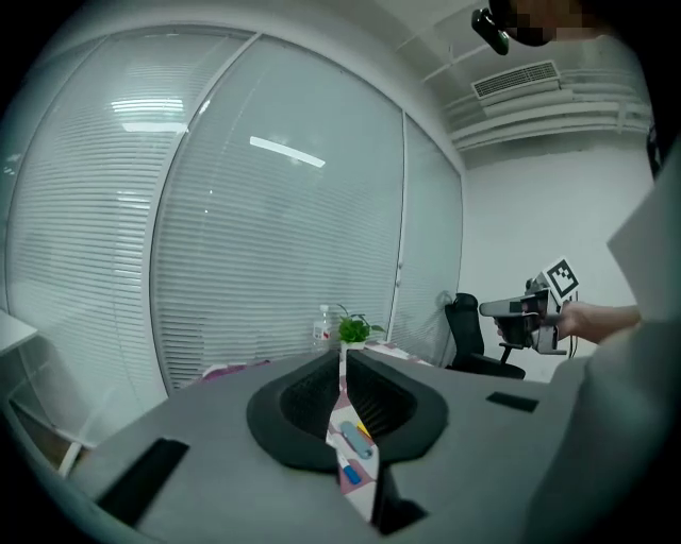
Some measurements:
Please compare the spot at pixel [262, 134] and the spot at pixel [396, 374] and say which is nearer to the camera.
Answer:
spot at pixel [396, 374]
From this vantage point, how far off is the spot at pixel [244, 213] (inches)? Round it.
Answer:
20
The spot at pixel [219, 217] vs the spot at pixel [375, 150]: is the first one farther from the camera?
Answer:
no
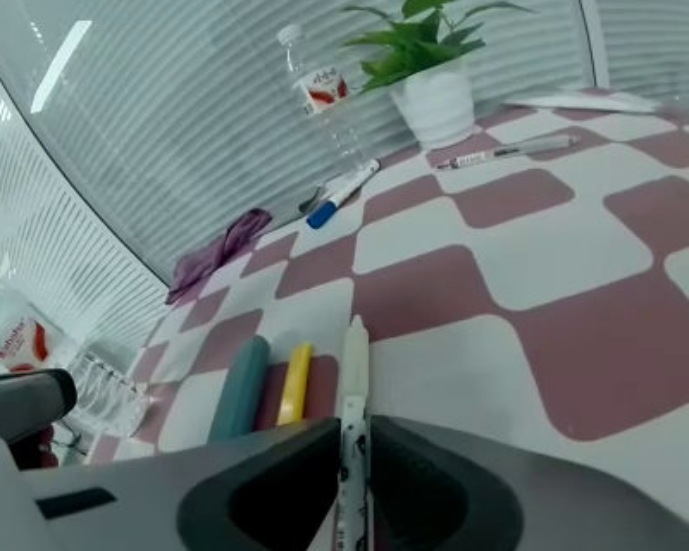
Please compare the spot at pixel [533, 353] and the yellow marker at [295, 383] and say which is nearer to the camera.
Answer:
spot at pixel [533, 353]
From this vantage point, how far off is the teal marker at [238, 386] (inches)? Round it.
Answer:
6
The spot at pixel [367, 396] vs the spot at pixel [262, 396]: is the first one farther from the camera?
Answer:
no
